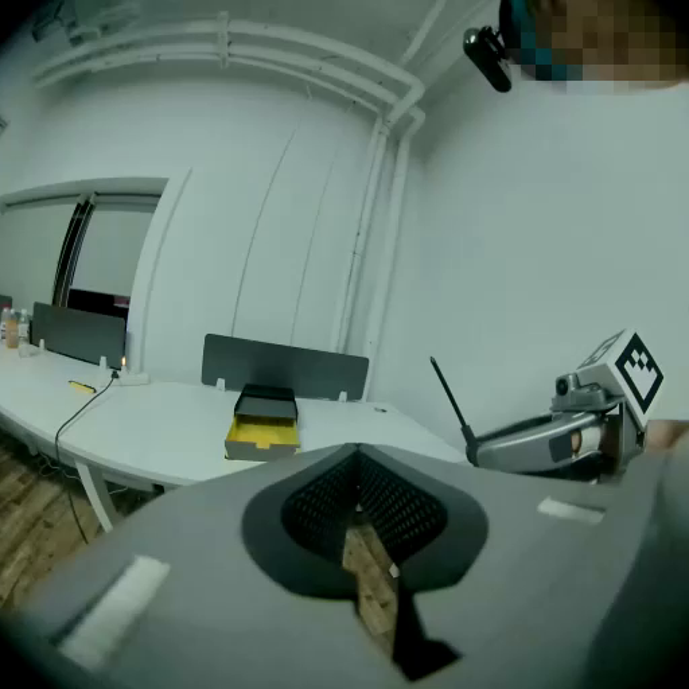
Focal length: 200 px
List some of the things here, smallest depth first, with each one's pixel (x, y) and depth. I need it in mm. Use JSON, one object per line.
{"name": "black and yellow box", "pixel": [264, 428], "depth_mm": 603}
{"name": "dark gray desk divider", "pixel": [240, 362], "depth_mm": 850}

